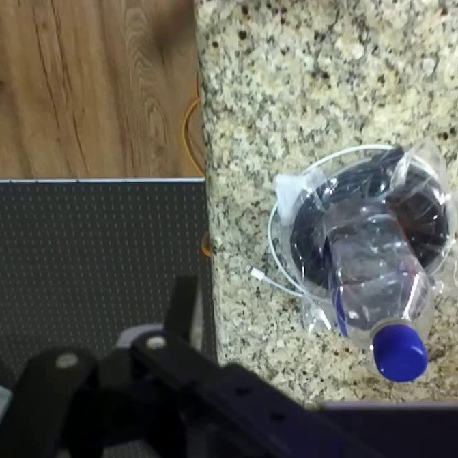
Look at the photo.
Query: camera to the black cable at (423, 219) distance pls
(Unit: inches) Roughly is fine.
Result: Approximately 16 inches
